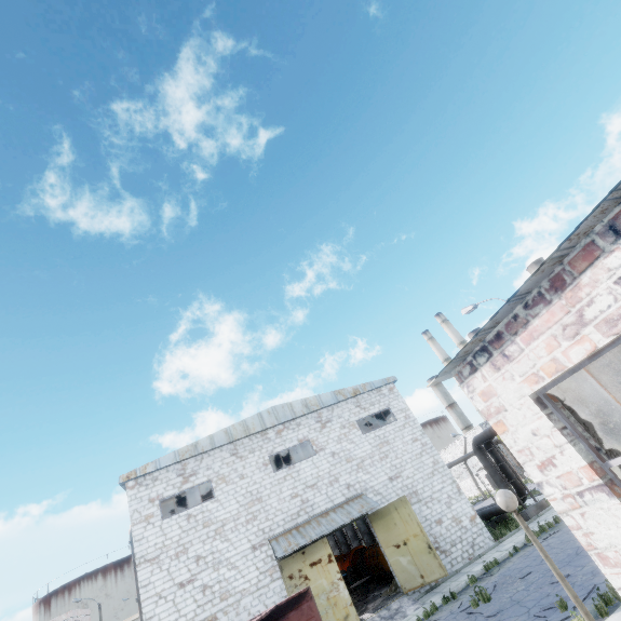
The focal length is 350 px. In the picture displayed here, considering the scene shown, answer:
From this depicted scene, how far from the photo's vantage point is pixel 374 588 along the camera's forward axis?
79.4 ft

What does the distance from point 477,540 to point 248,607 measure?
13347 millimetres

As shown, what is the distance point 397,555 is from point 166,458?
13874 millimetres

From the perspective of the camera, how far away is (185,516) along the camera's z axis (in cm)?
1847

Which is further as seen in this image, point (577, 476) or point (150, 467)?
point (150, 467)

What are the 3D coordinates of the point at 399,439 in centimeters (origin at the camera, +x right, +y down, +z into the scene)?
(592, 872, 2361)

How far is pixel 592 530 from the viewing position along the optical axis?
3.49 metres

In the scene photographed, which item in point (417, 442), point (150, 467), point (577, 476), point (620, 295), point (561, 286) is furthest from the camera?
point (417, 442)

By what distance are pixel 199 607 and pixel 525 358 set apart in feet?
66.0

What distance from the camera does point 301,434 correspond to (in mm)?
22533

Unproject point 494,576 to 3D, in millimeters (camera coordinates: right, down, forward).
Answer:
(7985, 11641, 15461)

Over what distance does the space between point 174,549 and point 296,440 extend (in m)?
8.62

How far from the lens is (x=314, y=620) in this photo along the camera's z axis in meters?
11.5

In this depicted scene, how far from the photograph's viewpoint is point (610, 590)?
8.91 meters

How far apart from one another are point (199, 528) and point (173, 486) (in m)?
2.67

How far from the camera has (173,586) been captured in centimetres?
1659

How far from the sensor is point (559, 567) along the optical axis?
41.9 ft

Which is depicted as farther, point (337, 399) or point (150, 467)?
point (337, 399)

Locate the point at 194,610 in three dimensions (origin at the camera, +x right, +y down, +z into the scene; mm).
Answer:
(-5511, 14254, 16218)

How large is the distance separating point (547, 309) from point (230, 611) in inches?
804

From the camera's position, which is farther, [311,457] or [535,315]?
[311,457]

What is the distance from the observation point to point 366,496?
20.5 meters

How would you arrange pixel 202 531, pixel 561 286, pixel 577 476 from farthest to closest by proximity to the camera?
pixel 202 531
pixel 577 476
pixel 561 286
